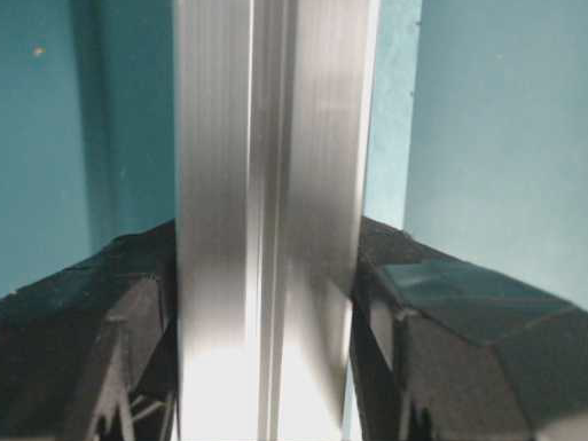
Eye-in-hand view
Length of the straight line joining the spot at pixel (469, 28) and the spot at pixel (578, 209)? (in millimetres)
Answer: approximately 65 mm
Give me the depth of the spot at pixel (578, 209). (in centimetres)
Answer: approximately 22.1 cm
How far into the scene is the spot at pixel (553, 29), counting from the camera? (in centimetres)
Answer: approximately 20.0 cm
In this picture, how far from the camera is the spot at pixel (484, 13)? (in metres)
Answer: approximately 0.198 m
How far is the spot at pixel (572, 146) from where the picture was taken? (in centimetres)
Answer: approximately 21.3 cm
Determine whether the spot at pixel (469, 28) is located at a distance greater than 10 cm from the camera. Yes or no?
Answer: yes
